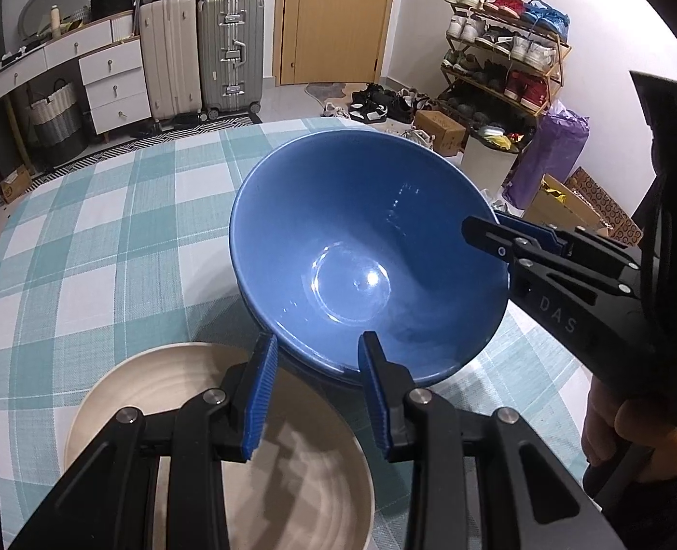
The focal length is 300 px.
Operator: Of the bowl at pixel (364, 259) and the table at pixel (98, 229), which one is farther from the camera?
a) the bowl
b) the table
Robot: b) the table
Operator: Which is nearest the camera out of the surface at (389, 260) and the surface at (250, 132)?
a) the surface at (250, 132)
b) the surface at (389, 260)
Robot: b) the surface at (389, 260)
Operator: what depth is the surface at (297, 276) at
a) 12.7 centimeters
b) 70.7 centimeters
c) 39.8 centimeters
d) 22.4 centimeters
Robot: d) 22.4 centimeters
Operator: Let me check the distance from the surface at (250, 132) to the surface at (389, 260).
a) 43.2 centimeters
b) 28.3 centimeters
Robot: a) 43.2 centimeters
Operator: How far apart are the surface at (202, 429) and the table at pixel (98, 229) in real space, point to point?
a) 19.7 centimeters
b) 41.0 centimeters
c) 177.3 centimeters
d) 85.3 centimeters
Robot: b) 41.0 centimeters
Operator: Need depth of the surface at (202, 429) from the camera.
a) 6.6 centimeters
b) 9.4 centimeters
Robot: a) 6.6 centimeters
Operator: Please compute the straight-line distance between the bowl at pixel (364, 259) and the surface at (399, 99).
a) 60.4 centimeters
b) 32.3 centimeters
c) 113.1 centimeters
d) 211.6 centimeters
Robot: d) 211.6 centimeters
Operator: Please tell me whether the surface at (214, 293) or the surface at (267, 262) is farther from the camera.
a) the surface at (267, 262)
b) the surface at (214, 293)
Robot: b) the surface at (214, 293)
